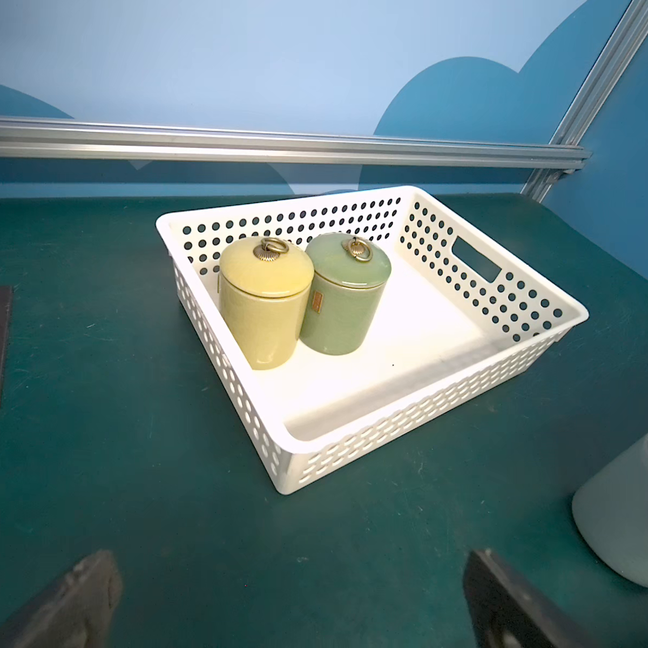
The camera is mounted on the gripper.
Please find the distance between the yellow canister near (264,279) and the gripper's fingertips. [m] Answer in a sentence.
The gap between the jaw tips and the yellow canister near (264,279) is about 0.21 m.
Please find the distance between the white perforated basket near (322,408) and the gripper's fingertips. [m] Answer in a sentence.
The gap between the jaw tips and the white perforated basket is about 0.22 m.
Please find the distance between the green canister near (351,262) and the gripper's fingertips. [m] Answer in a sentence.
The gap between the jaw tips and the green canister near (351,262) is about 0.25 m.
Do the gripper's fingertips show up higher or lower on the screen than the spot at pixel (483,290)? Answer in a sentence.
In the 2D image, the gripper's fingertips appear lower than the spot at pixel (483,290).
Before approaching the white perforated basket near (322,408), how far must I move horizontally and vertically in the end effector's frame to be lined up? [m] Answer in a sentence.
To center the white perforated basket near (322,408) on the tool axis, the gripper moves 0.03 m to the right and 0.10 m down.
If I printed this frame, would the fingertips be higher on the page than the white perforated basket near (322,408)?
No.
